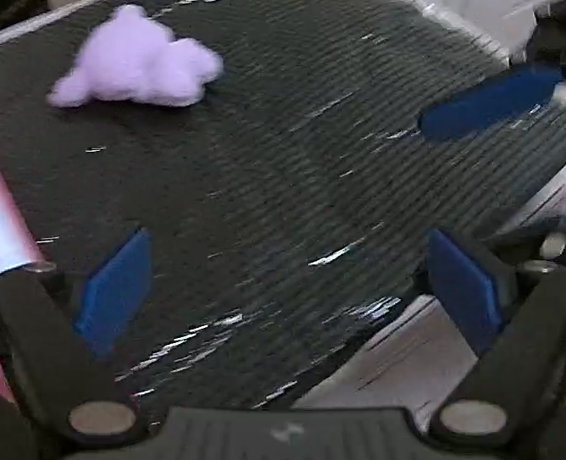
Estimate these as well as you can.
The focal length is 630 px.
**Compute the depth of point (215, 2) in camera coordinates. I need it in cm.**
50.3 centimeters

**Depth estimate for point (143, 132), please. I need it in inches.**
16.4 inches

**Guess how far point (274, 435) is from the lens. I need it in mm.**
62 millimeters

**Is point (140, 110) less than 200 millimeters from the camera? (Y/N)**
N

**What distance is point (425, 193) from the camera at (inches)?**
15.1 inches

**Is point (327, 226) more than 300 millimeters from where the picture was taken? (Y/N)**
Y

